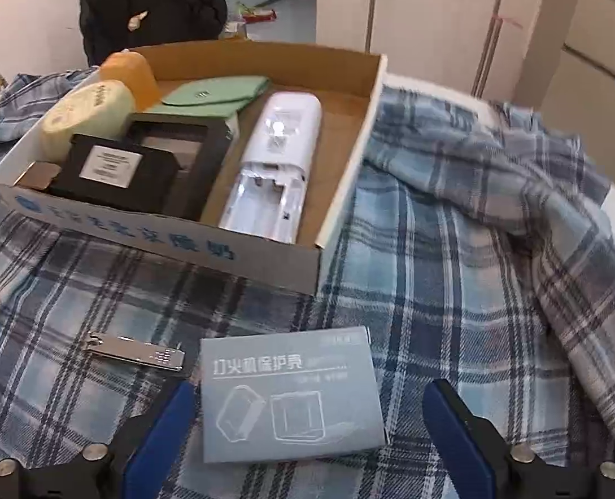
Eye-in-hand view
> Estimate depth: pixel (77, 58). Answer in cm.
142
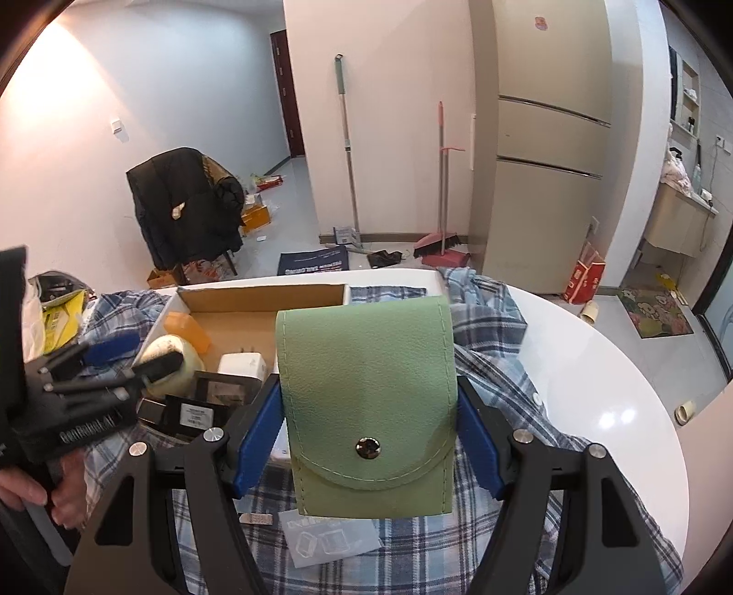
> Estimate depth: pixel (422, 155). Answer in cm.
134
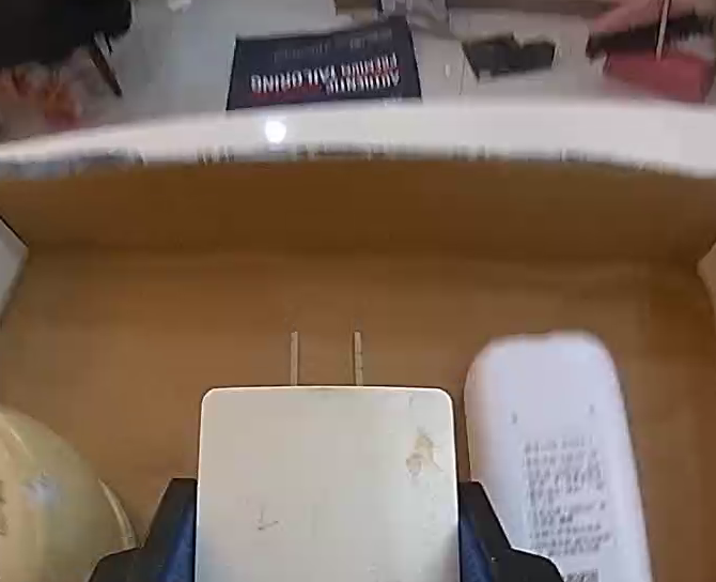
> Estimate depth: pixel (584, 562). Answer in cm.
13
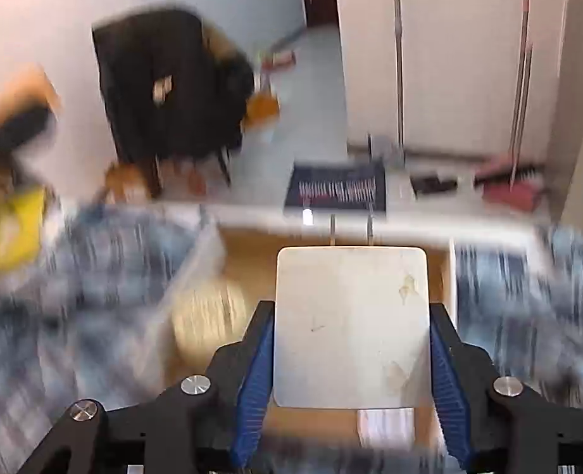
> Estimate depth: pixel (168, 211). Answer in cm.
49
